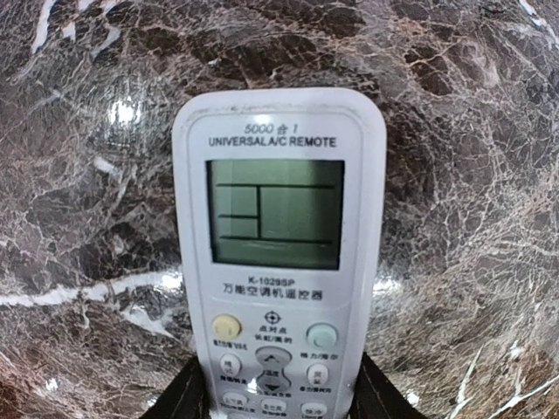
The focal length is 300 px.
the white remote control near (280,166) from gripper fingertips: 0.069 m.
